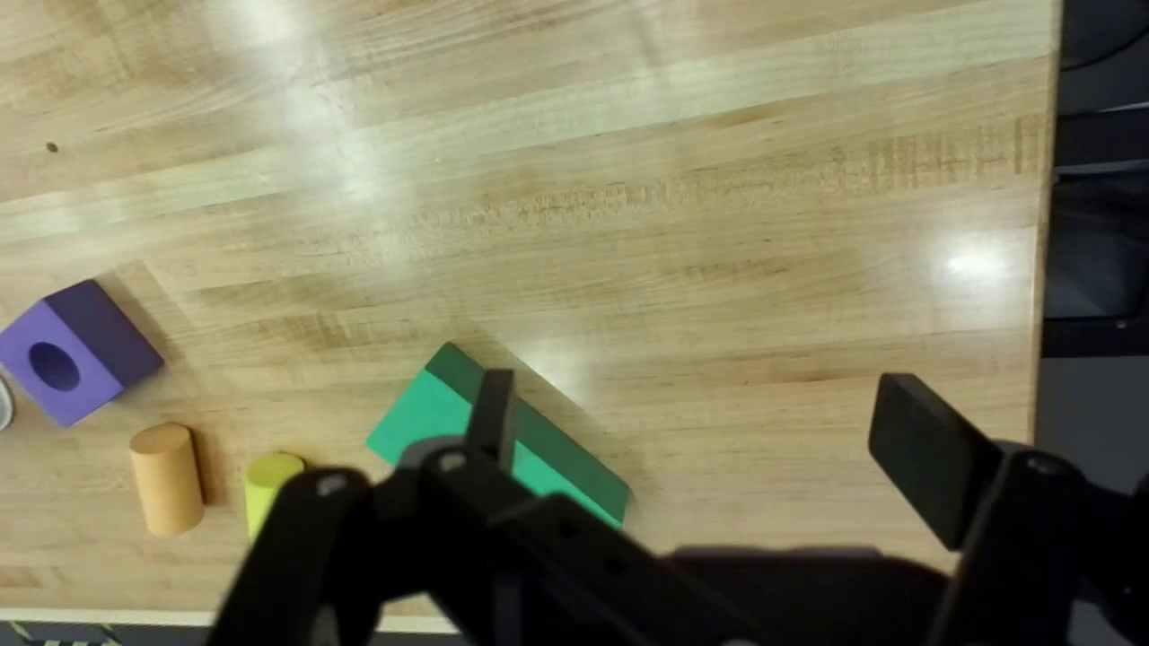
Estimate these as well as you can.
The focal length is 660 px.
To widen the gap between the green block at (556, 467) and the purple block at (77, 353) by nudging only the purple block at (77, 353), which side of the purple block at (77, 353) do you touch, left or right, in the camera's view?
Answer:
Right.
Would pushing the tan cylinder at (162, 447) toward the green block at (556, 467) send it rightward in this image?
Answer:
Yes.
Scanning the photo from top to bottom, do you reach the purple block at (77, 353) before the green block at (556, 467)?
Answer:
Yes.
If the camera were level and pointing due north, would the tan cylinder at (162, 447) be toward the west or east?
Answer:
West.
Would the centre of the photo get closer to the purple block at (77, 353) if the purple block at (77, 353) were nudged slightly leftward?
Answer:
No.
